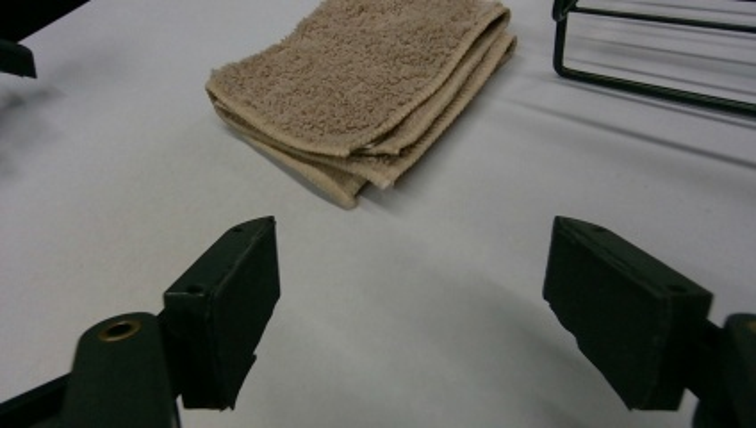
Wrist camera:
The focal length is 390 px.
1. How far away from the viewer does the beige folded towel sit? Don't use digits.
one hundred eighty-eight millimetres
